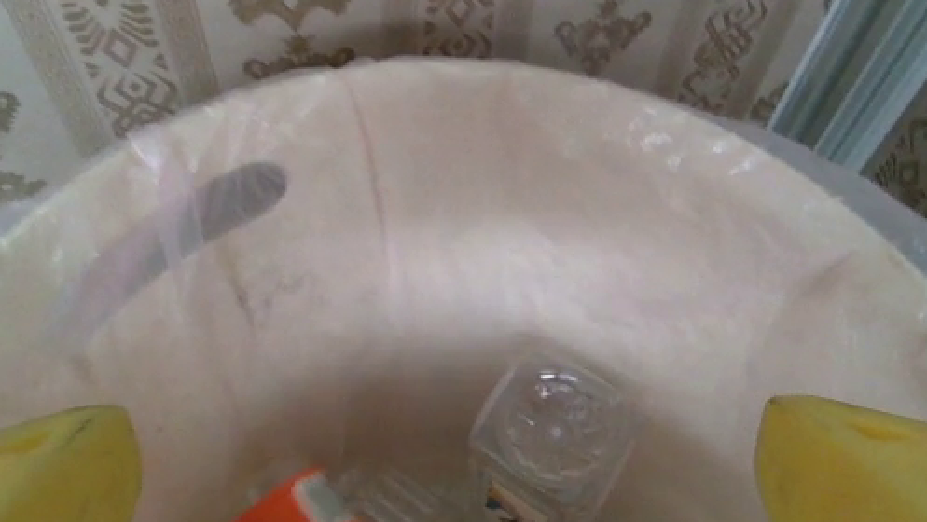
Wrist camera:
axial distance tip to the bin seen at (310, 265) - 16.7 cm
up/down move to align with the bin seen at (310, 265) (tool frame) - 8.4 cm down
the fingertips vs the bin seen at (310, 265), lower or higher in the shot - lower
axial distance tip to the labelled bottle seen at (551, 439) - 14.9 cm
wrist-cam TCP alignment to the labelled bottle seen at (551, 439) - 4.6 cm right, 15.6 cm down
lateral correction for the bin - 4.9 cm left
